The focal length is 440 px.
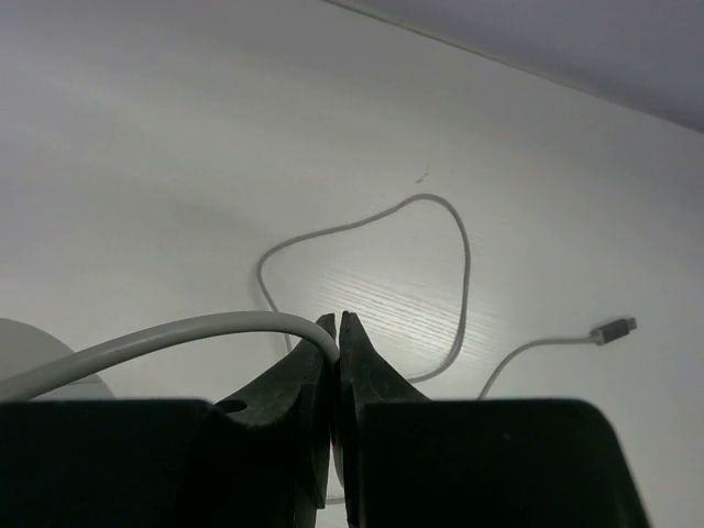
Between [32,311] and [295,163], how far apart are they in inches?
10.89

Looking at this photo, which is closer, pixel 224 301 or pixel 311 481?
pixel 311 481

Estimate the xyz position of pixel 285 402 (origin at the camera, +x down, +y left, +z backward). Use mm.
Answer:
(24, 12, -76)

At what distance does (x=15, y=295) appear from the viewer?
0.38 meters

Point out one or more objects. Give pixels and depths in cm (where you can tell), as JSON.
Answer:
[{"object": "thin white cord", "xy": [166, 340]}, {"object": "plug", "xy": [616, 328], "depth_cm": 44.3}]

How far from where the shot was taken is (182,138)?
1.452 ft

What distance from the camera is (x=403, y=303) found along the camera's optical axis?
1.402ft

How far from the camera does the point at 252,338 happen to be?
15.69 inches

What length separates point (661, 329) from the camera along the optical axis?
1.499ft

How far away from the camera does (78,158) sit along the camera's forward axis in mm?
422

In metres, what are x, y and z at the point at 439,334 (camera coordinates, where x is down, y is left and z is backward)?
(0.066, -0.083, -0.423)

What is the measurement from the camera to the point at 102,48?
0.46 metres

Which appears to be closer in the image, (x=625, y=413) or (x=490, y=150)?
(x=625, y=413)

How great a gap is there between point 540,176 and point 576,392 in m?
0.23

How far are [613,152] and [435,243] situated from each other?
0.849 feet

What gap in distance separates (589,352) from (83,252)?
1.645 feet

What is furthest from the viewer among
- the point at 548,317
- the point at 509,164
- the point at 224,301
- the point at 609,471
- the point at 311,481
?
the point at 509,164

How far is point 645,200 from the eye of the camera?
1.638ft
